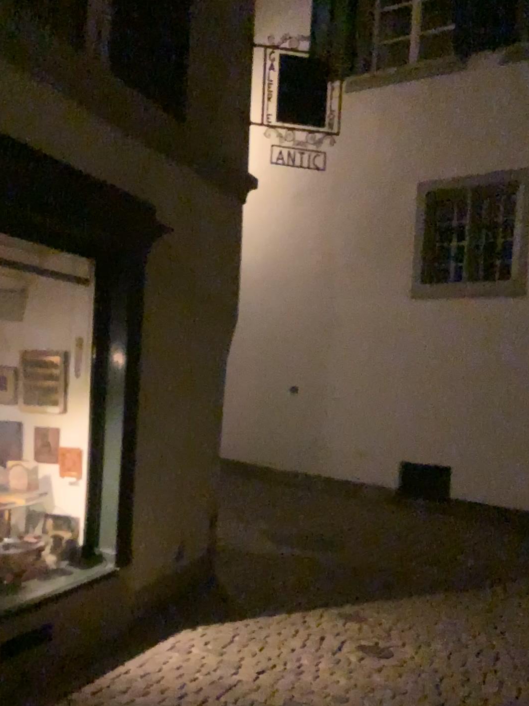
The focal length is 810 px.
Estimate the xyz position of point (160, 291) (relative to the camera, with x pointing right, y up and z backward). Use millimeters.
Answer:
(-623, 368, -4840)

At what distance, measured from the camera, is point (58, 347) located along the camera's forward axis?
182 inches

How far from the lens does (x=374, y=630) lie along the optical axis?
4.92 metres

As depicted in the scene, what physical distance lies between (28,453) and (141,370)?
810 millimetres

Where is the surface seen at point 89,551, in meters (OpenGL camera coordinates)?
(-0.99, -1.12, -4.50)

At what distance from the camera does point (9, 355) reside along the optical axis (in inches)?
184

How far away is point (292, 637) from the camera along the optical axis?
184 inches

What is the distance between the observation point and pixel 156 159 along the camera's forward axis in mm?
4789

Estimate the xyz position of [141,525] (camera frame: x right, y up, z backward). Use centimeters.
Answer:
(-74, -103, -478)

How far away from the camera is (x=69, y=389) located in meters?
4.61

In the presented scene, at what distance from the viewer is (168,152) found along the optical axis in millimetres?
4919

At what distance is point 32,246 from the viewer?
407 centimetres

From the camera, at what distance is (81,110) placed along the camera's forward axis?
405 cm
